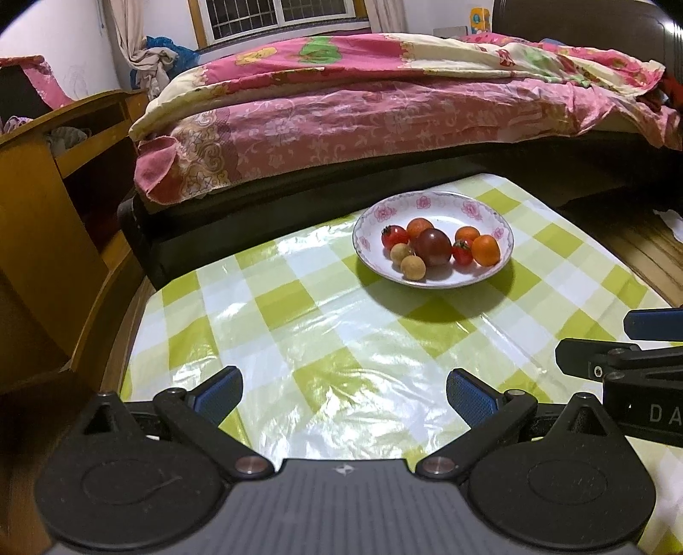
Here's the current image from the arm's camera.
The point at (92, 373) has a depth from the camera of 21.5in.
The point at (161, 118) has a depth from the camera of 13.4in.
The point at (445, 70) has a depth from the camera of 15.1in.
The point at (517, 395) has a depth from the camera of 3.4in.
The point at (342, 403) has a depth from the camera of 9.4in.
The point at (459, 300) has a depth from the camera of 11.8in.
